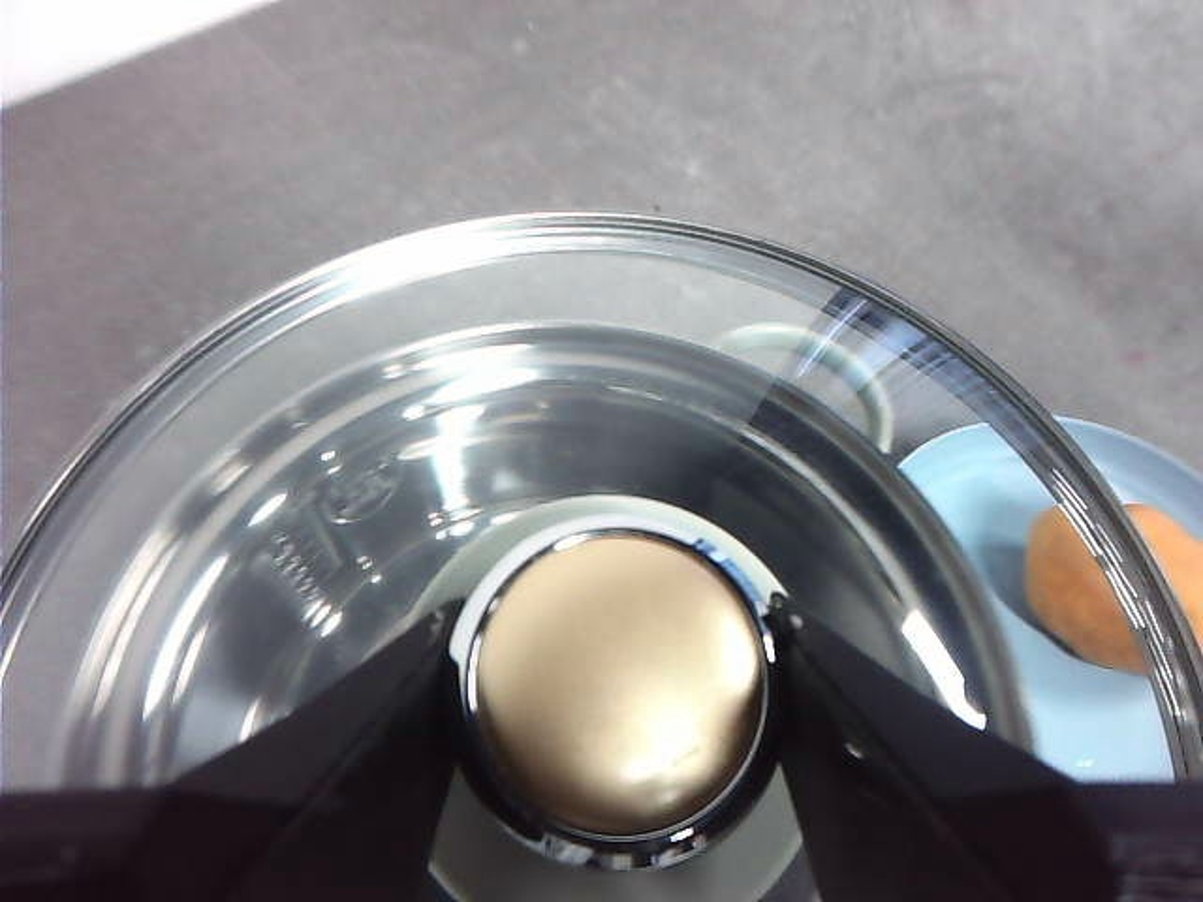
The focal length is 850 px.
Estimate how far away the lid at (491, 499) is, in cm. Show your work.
Physical size ≈ 19.8 cm
Opposite edges: (44, 503), (1113, 494)
Apparent size = √((1113 - 44)² + (503 - 494)²) = 1069 px
Depth = focal length · physical size / apparent size = 850 · 19.8 / 1069 = 15.7 cm
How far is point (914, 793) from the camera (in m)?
0.078
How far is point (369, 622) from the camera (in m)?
0.186
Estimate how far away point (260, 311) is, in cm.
17.3
